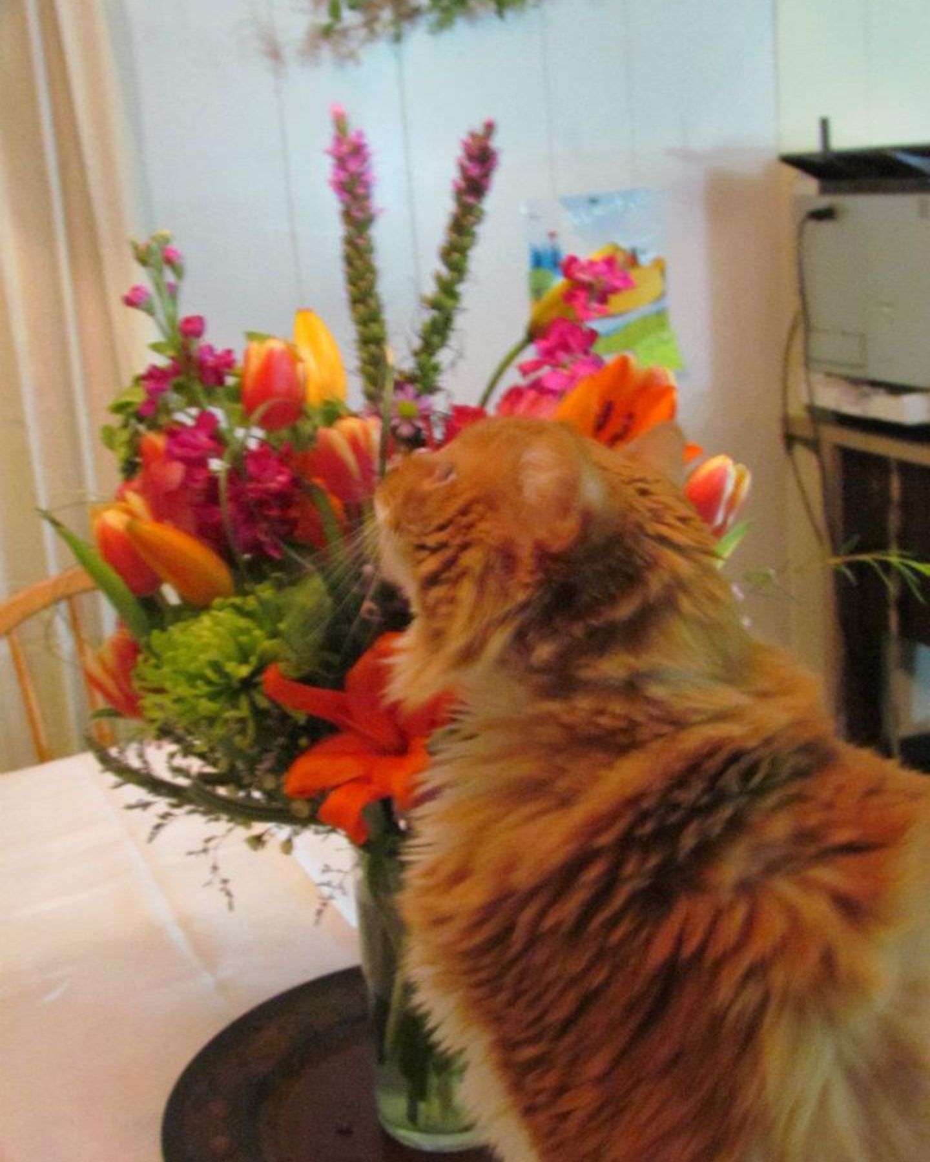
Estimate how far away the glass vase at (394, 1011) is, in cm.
82.9
